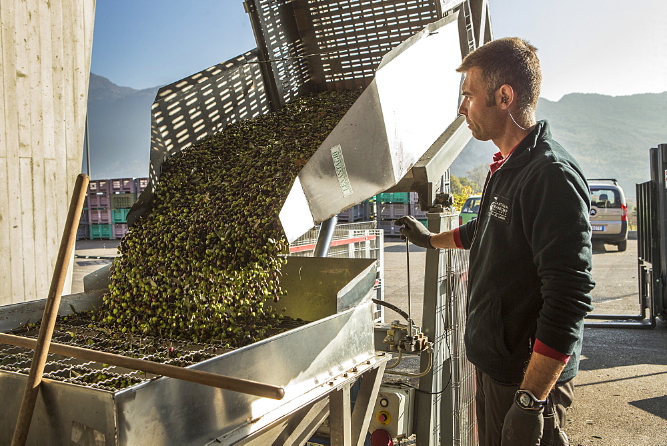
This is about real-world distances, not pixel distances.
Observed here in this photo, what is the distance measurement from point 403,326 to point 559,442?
3.15 ft

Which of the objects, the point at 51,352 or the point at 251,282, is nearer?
the point at 51,352

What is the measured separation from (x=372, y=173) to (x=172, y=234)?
1.04 m

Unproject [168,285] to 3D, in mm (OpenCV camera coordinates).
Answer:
(-762, 288, 2414)

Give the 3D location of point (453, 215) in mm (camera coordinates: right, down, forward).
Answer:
(673, -43, 2939)

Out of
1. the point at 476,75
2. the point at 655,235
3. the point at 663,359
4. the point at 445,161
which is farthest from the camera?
the point at 655,235

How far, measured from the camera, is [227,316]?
7.70ft

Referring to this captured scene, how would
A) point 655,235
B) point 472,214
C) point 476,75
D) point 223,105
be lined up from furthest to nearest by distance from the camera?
point 472,214, point 655,235, point 223,105, point 476,75

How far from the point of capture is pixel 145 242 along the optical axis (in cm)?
262

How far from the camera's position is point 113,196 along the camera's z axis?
16.7 metres

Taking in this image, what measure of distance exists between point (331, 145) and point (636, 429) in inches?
147

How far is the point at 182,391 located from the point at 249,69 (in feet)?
8.48

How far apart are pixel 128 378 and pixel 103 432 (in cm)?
34

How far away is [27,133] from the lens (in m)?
4.36

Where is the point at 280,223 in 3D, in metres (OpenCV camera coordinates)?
(-0.21, 0.00, 2.03)

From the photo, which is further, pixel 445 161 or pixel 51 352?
pixel 445 161

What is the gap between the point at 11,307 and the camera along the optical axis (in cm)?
236

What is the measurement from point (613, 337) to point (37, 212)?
21.9ft

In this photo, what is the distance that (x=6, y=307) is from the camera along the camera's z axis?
2.34m

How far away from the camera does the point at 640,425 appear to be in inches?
166

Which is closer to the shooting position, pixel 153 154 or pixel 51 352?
pixel 51 352

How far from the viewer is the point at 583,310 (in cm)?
158

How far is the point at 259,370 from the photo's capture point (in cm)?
168
